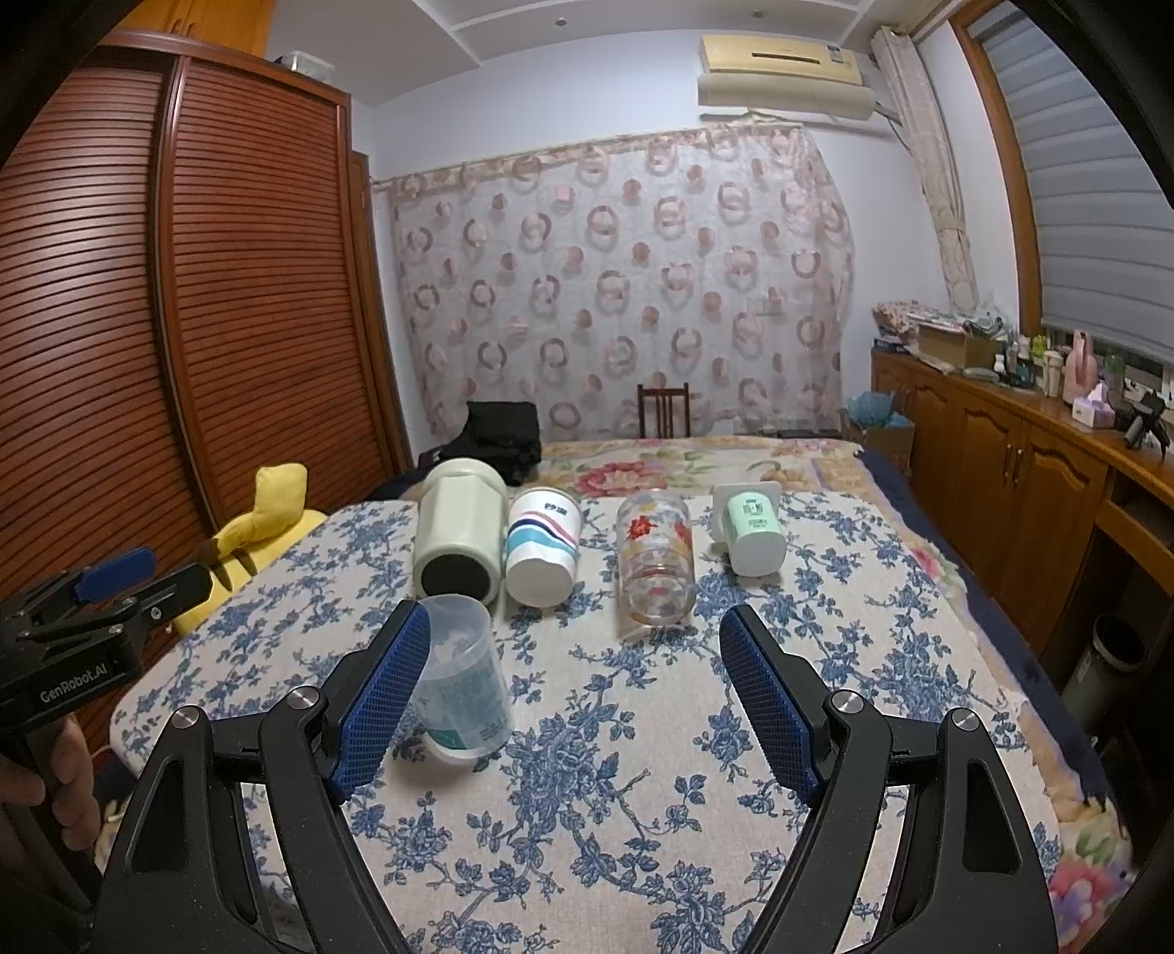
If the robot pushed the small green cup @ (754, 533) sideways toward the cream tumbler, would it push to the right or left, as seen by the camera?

Left.

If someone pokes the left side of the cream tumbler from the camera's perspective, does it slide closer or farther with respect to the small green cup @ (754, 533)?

Closer.

